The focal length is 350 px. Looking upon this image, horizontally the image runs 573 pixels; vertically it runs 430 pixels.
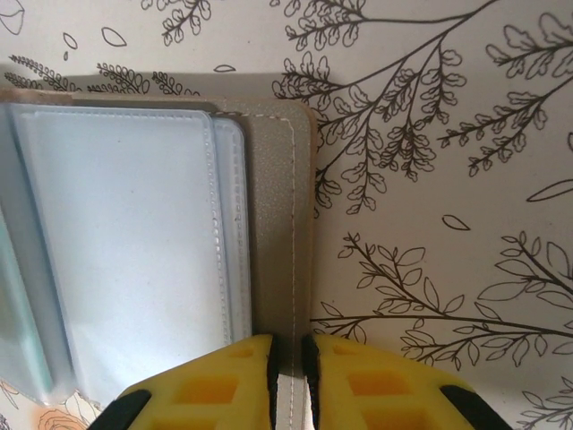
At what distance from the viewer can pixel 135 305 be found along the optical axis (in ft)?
0.33

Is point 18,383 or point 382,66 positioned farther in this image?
point 18,383

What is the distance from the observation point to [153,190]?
0.09 m

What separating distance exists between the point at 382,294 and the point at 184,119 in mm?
60

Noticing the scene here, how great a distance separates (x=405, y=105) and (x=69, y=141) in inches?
3.30

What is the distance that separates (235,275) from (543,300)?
0.07 meters

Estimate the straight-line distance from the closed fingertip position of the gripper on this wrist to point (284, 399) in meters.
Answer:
0.02

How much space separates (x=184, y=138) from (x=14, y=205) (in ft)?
0.20

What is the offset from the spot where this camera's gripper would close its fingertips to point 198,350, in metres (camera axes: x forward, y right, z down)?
(0.006, -0.027, 0.003)

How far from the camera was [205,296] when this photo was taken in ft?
0.30

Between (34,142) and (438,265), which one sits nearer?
(438,265)

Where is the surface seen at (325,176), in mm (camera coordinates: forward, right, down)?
(76, 8, -8)

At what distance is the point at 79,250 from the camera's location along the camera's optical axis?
0.335 ft

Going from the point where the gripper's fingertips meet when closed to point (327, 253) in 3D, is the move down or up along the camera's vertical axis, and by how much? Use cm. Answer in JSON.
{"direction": "up", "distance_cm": 2.6}

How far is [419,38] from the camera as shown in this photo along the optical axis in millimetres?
63

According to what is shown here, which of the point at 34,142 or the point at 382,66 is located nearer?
the point at 382,66

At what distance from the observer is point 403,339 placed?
0.272ft

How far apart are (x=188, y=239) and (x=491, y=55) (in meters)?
0.07

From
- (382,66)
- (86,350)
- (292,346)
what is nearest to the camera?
(382,66)

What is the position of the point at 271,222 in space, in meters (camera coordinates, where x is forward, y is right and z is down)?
(0.081, -0.004, 0.002)

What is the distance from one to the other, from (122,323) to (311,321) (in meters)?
0.06

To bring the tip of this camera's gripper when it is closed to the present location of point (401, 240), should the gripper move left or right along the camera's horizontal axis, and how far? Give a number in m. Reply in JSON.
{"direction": "right", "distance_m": 0.023}

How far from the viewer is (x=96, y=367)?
11.9cm

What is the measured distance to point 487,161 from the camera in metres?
0.07

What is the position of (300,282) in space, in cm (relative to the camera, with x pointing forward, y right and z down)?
(8.4, 0.3, 1.6)

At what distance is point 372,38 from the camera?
6.5 centimetres

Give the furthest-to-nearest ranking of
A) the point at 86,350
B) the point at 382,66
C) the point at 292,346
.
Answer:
the point at 86,350 → the point at 292,346 → the point at 382,66
